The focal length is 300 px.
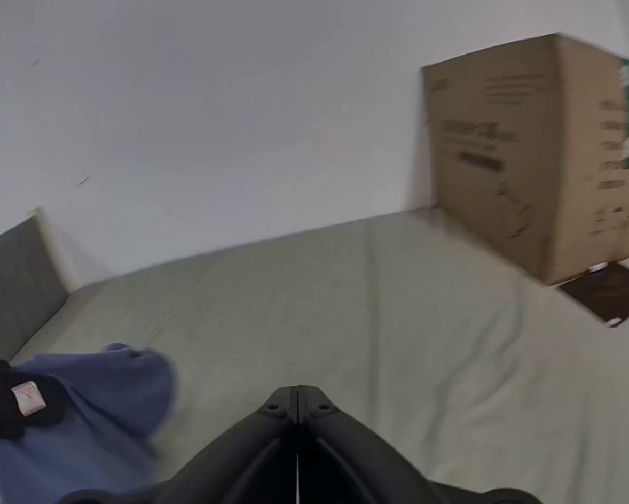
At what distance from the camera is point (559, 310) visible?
0.448 metres

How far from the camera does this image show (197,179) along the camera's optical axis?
0.953 meters

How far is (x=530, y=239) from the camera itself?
1.853 feet

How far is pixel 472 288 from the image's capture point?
1.877ft

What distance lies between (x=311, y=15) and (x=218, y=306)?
911 millimetres

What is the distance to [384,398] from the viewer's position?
387 millimetres

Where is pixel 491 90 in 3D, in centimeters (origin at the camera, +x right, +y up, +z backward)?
(41.7, 37.9, -57.2)

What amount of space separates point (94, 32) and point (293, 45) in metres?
0.706

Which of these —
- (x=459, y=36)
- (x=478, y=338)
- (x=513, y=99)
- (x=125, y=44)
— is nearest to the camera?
(x=478, y=338)

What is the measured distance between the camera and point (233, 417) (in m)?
0.395

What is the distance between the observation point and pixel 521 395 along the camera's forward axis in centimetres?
32.7

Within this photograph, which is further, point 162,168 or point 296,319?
point 162,168

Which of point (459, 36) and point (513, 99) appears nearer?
point (513, 99)

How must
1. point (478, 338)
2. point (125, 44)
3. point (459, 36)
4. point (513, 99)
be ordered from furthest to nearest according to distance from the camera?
point (459, 36), point (125, 44), point (513, 99), point (478, 338)

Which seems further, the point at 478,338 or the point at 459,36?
the point at 459,36

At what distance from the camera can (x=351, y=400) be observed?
1.299 feet

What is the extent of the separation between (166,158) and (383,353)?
89.0 cm

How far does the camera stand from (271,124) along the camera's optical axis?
912mm

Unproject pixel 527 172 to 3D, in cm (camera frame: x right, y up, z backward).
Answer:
(45.3, 17.1, -53.2)

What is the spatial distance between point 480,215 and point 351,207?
44.3cm

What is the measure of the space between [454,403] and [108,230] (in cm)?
118.8

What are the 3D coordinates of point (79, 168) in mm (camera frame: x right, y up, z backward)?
(-854, 320, -864)

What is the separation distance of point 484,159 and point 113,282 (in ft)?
4.225
